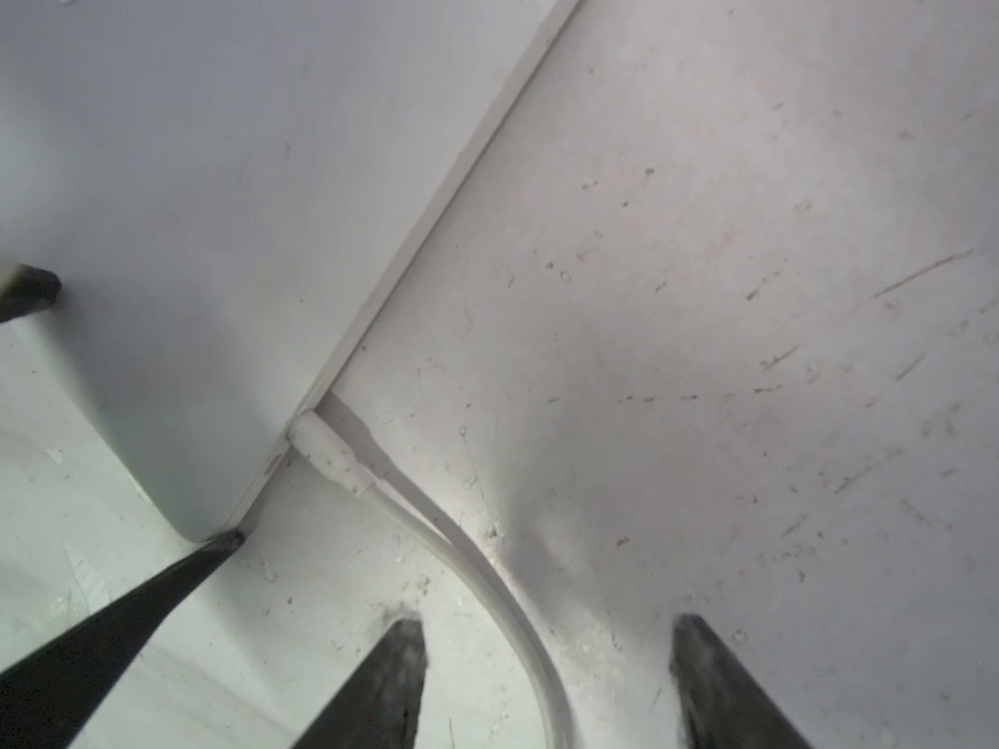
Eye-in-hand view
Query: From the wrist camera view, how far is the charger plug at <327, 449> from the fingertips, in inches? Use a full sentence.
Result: The Euclidean distance from the gripper fingertips to the charger plug at <327, 449> is 3.3 inches.
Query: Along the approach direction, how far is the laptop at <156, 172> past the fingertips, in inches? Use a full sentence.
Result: Along where the gripper points, the separation between its tips and the laptop at <156, 172> is 3.3 inches.
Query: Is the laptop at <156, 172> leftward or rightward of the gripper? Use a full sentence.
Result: Compared with the jaws, the laptop at <156, 172> is off to the left.
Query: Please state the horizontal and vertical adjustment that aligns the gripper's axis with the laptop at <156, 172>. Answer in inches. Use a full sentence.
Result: The sideways and vertical offset from the gripper's axis to the laptop at <156, 172> is 4.6 inches to the left and 3.3 inches up.
